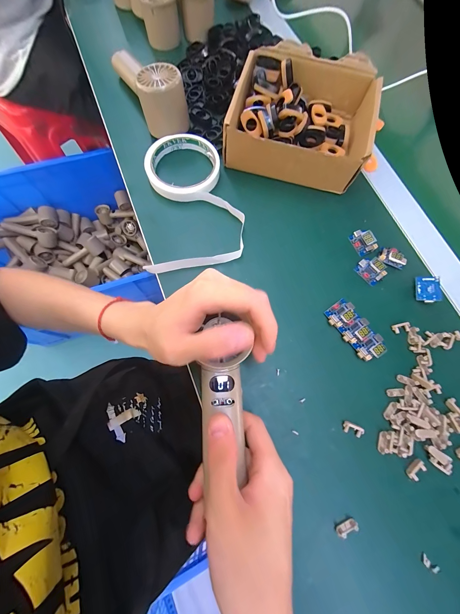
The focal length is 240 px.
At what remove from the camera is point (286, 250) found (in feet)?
0.971

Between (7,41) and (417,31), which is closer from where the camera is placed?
(7,41)

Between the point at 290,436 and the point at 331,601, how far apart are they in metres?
0.127

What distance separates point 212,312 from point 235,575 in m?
0.155

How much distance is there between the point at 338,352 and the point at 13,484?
0.336 m

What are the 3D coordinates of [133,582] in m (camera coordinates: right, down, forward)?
(-0.110, 0.313, 0.277)

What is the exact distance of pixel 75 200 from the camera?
88.0 centimetres

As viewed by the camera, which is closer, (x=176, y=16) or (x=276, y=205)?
(x=276, y=205)

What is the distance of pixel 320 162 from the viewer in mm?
278

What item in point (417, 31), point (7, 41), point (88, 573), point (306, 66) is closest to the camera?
point (88, 573)

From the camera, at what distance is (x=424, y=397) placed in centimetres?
24.2

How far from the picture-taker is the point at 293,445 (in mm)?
232

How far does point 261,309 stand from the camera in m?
0.172

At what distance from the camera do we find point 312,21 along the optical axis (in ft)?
1.116

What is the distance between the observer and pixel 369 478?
22.7cm

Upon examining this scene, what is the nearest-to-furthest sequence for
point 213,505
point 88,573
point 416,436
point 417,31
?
1. point 213,505
2. point 416,436
3. point 88,573
4. point 417,31

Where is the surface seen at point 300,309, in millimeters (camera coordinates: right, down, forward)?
(79, 3, 275)

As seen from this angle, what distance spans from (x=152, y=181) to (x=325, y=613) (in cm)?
45.1

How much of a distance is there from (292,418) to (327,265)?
0.175 metres

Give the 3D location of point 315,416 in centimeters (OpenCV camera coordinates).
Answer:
(8.4, 10.7, 23.8)

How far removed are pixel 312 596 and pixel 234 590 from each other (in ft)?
0.390

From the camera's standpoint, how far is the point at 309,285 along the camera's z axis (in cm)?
28.2
